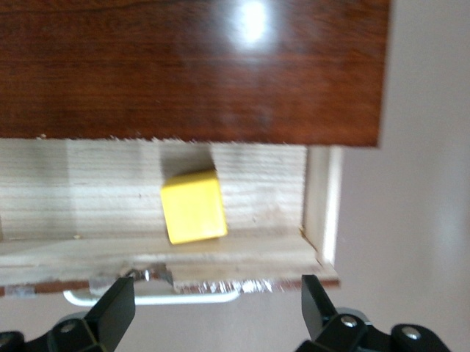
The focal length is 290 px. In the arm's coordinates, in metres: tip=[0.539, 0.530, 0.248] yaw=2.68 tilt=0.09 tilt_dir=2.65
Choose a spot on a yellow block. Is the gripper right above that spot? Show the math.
Yellow block: pixel (192, 197)
Going straight down, the gripper lands at: (214, 228)
Error right in the picture ≈ -0.019 m
Error up in the picture ≈ 0.030 m
Picture right, in the arm's axes = (cos(yaw), sin(yaw)) = (cos(2.68), sin(2.68)) = (-0.895, 0.445)
Picture up, in the arm's axes = (-sin(yaw), cos(yaw)) = (-0.445, -0.895)
Move = error right × picture right + error up × picture up = -0.019 × (-0.895, 0.445) + 0.030 × (-0.445, -0.895) = (0.004, -0.035) m
Target = tip + move = (0.539, 0.530) + (0.004, -0.035) = (0.543, 0.495) m
Length of the move = √(0.004² + (-0.035)²) = 0.035 m
Lined up (within 0.02 m)? 0.035 ≥ 0.02, so no
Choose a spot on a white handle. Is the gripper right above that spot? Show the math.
White handle: pixel (82, 298)
Going straight down, the gripper lands at: (214, 228)
Error right in the picture ≈ -0.122 m
Error up in the picture ≈ -0.062 m
Picture right, in the arm's axes = (cos(yaw), sin(yaw)) = (cos(2.68), sin(2.68)) = (-0.895, 0.445)
Picture up, in the arm's axes = (-sin(yaw), cos(yaw)) = (-0.445, -0.895)
Move = error right × picture right + error up × picture up = -0.122 × (-0.895, 0.445) + (-0.062) × (-0.445, -0.895) = (0.137, 0.001) m
Target = tip + move = (0.539, 0.530) + (0.137, 0.001) = (0.676, 0.531) m
Length of the move = √(0.137² + 0.001²) = 0.137 m
Lined up (within 0.02 m)? 0.137 ≥ 0.02, so no
